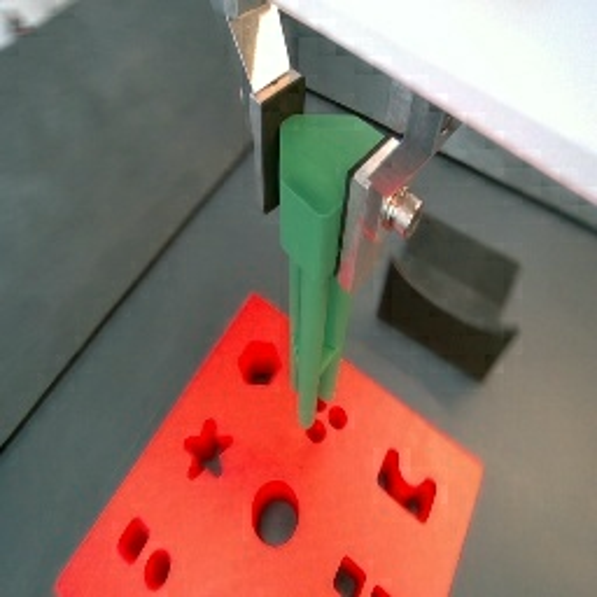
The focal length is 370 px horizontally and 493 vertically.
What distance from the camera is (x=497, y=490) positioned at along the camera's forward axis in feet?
1.06

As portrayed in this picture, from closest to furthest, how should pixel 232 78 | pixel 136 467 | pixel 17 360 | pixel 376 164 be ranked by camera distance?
pixel 376 164 < pixel 136 467 < pixel 17 360 < pixel 232 78

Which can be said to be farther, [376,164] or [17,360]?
[17,360]

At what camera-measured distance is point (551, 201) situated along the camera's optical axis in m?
0.47

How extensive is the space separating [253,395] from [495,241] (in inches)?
13.29

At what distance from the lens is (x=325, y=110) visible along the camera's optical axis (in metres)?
0.57

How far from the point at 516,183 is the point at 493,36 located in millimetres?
491

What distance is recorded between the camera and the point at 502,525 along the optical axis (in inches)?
12.23

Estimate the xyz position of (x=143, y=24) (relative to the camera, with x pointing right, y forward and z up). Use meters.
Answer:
(-0.173, 0.423, 0.243)

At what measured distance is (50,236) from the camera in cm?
36.5

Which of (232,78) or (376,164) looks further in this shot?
(232,78)

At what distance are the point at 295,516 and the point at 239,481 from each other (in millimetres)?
63

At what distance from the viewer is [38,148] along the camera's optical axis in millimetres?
360

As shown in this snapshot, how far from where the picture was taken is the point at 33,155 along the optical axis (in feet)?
1.17

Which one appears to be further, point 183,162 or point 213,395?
point 183,162

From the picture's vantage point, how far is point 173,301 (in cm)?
41.6

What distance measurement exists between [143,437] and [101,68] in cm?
30.1

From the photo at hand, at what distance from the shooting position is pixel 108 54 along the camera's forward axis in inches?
15.79

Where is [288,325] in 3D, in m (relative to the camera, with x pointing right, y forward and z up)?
(-0.003, 0.342, -0.017)

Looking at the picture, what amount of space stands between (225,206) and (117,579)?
33.2cm

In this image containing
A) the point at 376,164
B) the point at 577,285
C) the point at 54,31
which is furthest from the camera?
the point at 577,285

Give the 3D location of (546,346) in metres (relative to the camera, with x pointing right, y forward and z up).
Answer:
(0.272, 0.385, -0.036)

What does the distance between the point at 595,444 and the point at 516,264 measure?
0.14 metres
